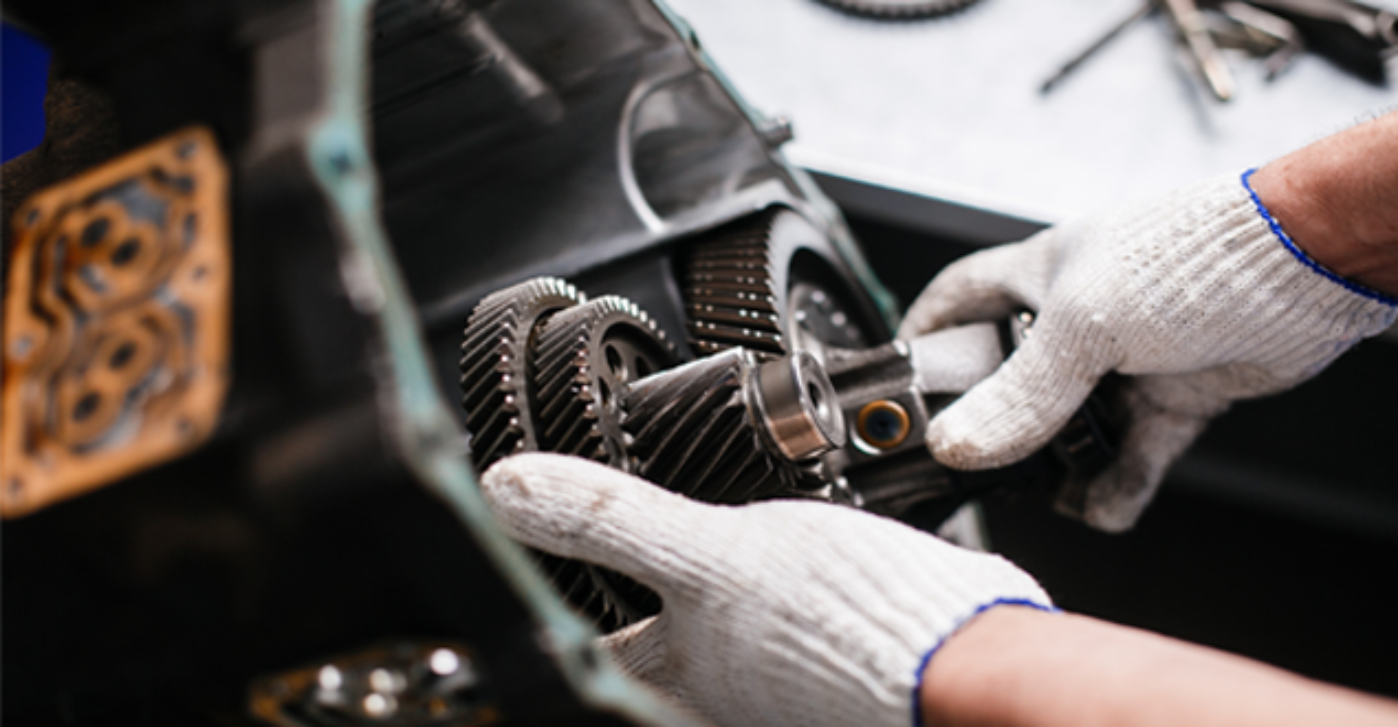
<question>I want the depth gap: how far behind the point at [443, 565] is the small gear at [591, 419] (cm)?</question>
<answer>14.3</answer>
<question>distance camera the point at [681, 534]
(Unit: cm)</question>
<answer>35.5</answer>
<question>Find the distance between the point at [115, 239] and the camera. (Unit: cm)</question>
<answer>26.2</answer>
